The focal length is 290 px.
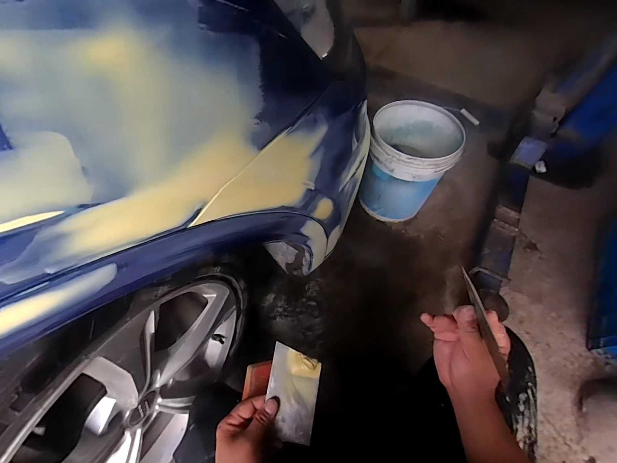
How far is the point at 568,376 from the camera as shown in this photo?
2.827 feet

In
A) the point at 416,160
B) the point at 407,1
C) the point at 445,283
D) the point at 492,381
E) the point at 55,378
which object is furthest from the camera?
the point at 407,1

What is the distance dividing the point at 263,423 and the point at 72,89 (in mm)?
427

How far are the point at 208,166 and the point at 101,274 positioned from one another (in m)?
0.099

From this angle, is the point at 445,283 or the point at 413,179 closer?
the point at 413,179

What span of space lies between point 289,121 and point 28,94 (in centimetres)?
18.0

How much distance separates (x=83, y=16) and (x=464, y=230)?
117.2cm

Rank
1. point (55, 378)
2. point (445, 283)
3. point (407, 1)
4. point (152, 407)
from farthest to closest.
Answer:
1. point (407, 1)
2. point (445, 283)
3. point (152, 407)
4. point (55, 378)

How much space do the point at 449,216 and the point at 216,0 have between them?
1.154m

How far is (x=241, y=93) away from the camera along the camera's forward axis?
212 millimetres

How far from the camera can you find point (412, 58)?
173.7cm

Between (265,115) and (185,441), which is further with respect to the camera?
(185,441)

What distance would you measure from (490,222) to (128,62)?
1.146 meters

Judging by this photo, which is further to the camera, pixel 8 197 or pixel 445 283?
pixel 445 283

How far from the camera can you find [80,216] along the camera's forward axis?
15.2 centimetres

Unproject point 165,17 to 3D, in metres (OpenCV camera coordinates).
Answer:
(-0.082, -0.123, 0.164)

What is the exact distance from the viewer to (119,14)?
0.487ft

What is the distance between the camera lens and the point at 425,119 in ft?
3.320

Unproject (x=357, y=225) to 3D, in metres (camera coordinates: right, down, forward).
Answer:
(0.181, -0.024, 1.063)

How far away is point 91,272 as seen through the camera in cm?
17.7

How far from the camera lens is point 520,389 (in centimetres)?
43.4

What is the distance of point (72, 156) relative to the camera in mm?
143

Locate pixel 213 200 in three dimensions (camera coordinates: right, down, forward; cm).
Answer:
(-7.5, -2.4, 22.5)
